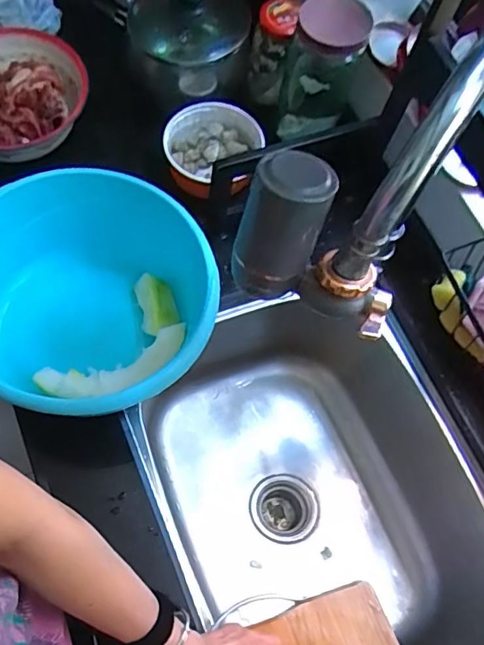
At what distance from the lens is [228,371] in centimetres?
88.3

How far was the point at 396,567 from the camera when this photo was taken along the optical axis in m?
0.779

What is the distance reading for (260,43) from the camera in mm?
887

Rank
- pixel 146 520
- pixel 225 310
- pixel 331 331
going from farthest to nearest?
pixel 331 331 → pixel 225 310 → pixel 146 520

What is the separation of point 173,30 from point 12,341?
51.1cm

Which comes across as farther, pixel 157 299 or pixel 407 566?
pixel 407 566

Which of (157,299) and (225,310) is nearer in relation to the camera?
(157,299)

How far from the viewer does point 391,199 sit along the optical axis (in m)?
0.419

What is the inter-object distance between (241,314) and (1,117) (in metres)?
0.440

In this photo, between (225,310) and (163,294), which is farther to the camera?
(225,310)

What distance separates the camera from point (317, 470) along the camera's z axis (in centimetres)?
85.6

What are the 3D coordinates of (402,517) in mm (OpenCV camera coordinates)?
(254, 318, 814)

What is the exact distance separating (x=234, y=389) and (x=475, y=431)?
1.189 feet

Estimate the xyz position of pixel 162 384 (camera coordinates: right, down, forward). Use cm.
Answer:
(-8.8, 7.1, 54.8)

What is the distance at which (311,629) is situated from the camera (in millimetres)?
521

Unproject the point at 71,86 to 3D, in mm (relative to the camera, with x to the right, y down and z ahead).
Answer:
(-274, -352, 871)

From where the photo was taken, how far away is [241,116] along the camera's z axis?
2.818ft

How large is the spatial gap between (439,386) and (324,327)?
0.664ft

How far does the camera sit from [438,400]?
769 mm

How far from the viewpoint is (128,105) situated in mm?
962

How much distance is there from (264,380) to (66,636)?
22.93 inches

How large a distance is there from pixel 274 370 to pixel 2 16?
2.288 ft

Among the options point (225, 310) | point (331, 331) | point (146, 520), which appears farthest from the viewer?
point (331, 331)
